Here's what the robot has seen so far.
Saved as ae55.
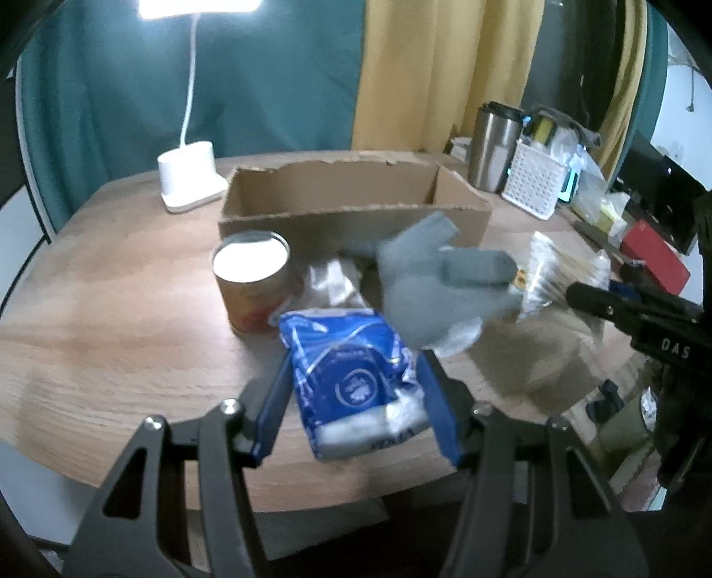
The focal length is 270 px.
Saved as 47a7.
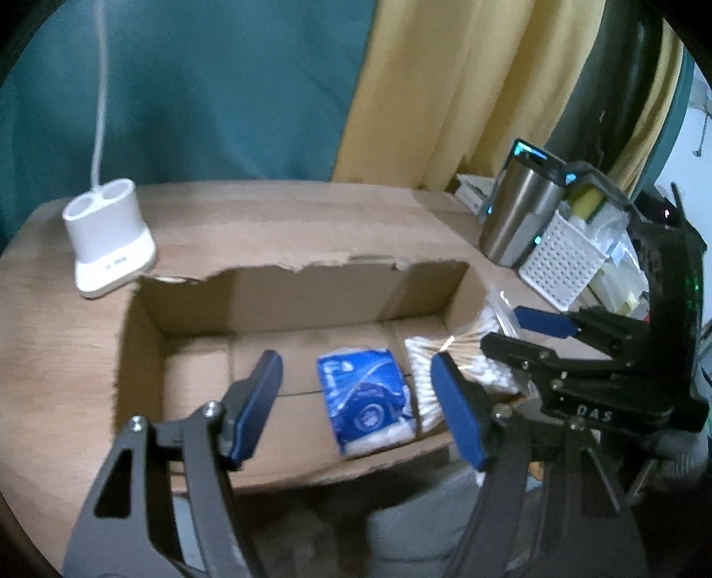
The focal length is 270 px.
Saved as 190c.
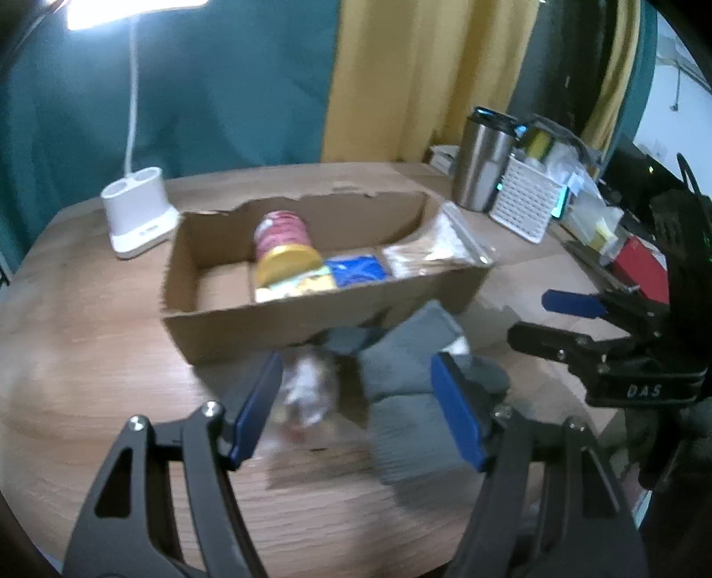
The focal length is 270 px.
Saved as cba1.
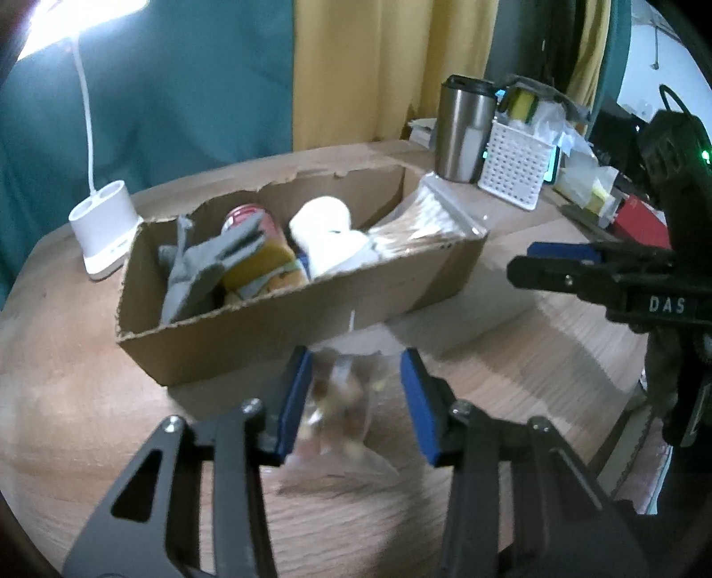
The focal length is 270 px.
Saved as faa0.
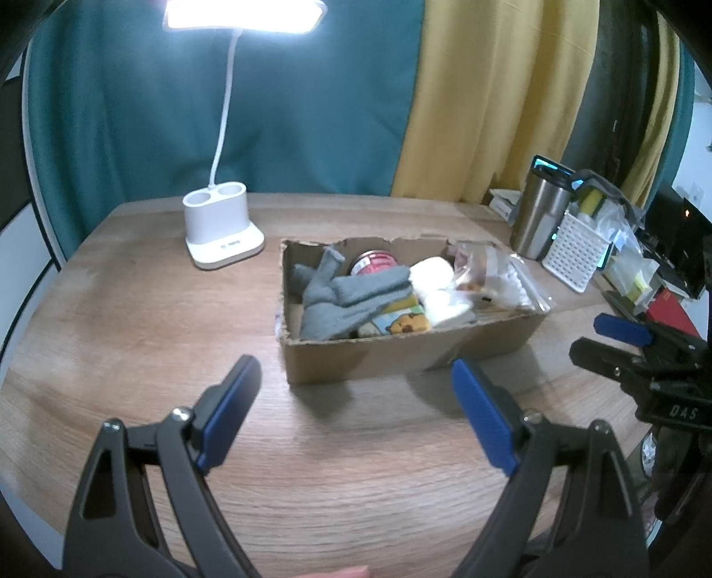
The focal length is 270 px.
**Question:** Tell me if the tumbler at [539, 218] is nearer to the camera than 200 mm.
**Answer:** No.

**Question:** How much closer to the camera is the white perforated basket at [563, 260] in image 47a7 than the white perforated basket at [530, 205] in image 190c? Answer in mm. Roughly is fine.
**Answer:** 58 mm.

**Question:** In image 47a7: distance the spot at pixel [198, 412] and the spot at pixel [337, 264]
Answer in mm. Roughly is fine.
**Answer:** ~130 mm.

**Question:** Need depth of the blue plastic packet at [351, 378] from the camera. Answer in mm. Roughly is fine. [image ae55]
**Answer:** ~104 mm.

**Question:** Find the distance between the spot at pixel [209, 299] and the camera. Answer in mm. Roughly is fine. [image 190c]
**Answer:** ~221 mm.

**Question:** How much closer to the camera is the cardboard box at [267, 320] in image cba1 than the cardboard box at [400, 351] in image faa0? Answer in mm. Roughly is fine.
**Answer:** 55 mm.

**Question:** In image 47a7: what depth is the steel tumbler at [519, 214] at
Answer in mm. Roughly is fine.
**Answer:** ~302 mm.

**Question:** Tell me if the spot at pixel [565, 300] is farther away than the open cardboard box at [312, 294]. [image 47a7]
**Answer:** Yes.

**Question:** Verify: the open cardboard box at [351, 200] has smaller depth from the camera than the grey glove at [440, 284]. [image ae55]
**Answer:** No.

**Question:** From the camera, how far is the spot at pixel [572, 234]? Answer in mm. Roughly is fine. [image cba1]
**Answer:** ~314 mm.

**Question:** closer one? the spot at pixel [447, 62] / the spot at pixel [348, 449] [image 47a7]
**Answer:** The spot at pixel [348, 449].

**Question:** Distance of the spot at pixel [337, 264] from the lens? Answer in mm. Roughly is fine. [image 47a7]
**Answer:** ~181 mm.

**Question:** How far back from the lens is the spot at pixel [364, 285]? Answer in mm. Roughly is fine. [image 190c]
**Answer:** ~164 mm.

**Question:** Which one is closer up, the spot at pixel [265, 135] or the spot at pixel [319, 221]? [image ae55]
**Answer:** The spot at pixel [319, 221].

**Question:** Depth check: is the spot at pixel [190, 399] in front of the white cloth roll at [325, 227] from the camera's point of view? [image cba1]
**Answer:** Yes.

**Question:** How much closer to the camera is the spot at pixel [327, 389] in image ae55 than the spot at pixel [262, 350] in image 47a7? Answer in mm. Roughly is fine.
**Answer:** 96 mm.

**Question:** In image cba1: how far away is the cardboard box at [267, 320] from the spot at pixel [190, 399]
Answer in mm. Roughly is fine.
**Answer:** ~87 mm.

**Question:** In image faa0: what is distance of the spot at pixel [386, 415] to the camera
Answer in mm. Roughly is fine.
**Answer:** ~204 mm.

